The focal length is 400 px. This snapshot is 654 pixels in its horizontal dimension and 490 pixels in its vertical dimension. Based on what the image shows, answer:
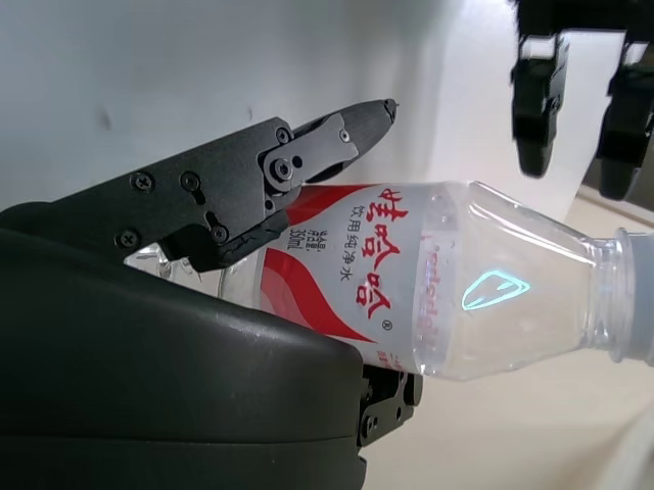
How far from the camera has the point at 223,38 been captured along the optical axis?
150 mm

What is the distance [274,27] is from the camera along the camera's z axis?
0.16 meters

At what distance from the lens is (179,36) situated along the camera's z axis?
5.48 inches

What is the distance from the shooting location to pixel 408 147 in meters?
0.27

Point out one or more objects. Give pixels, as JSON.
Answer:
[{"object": "bottle", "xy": [429, 297]}]

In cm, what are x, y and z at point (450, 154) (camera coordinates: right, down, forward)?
(8.8, -7.0, 30.8)

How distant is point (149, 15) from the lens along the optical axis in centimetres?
13.0

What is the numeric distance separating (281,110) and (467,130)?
18.0 cm

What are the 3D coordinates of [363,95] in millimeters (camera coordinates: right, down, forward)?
(15, -81, 214)

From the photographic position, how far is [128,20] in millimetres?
127

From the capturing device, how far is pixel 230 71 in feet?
0.52

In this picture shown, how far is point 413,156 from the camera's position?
276 millimetres

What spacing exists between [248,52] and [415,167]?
156 millimetres
